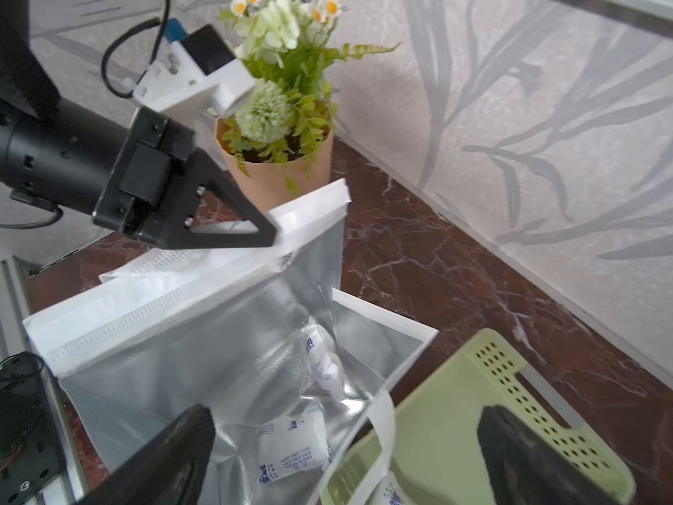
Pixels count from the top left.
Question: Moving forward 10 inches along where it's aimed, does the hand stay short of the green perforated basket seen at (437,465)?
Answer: No.

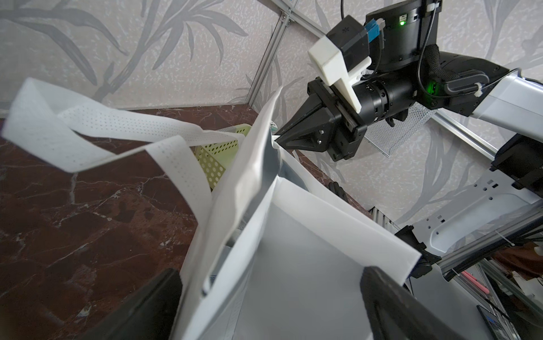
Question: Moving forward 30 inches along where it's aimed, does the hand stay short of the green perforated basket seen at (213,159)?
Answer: No.

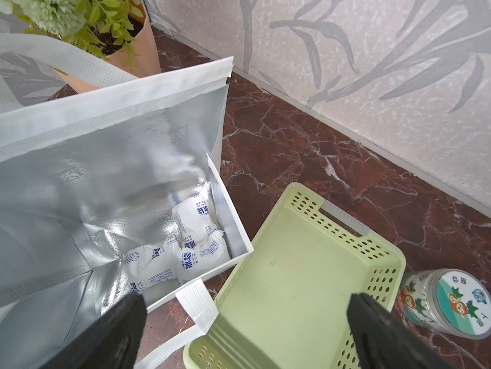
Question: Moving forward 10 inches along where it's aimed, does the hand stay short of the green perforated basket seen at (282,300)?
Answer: No.

